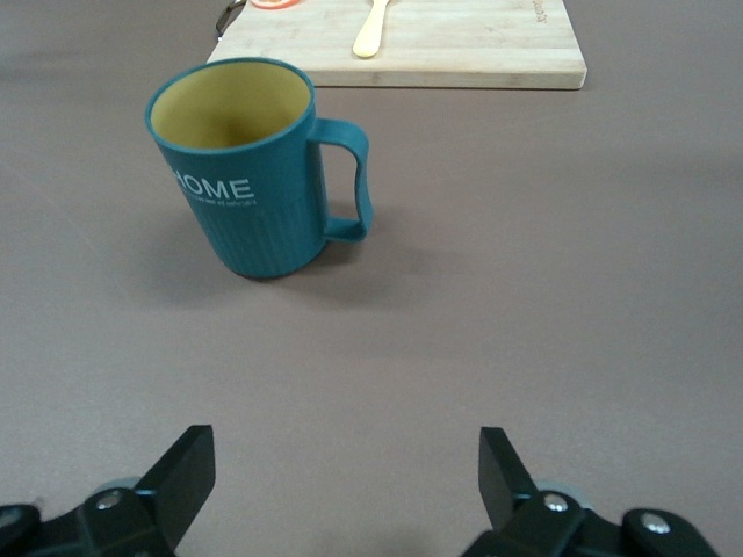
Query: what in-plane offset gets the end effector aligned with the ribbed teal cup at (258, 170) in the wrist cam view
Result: 4.4 cm to the left and 11.1 cm up
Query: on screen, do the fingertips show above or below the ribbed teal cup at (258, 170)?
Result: below
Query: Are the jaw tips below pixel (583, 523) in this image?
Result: no
